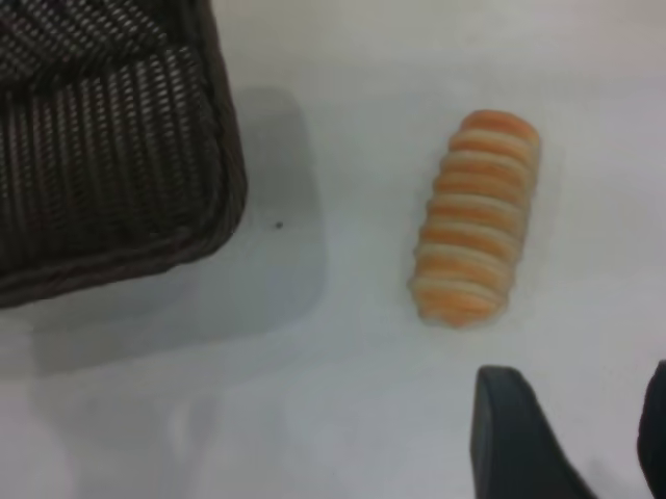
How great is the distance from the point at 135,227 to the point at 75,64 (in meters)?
0.133

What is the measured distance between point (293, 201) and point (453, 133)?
4.95 inches

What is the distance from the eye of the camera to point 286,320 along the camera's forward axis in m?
0.436

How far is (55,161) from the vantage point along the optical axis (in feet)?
1.566

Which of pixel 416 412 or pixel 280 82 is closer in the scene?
pixel 416 412

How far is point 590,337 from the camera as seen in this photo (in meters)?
0.387

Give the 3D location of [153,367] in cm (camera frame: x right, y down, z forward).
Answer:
(-12.2, 7.9, 44.7)

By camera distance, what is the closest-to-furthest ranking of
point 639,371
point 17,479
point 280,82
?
1. point 639,371
2. point 17,479
3. point 280,82

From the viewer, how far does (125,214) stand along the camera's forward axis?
450mm

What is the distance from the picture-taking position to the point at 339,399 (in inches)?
16.05

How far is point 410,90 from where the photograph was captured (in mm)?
481

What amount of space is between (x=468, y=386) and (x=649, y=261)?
0.446ft

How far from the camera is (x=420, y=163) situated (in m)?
0.457

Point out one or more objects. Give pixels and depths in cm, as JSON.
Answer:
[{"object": "bread", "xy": [478, 218], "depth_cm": 38.4}]

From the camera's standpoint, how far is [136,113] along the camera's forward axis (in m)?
0.469

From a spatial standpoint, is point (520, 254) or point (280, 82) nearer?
point (520, 254)

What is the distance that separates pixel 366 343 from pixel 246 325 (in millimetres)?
87

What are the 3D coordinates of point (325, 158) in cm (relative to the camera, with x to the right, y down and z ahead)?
(-0.2, -7.3, 47.6)
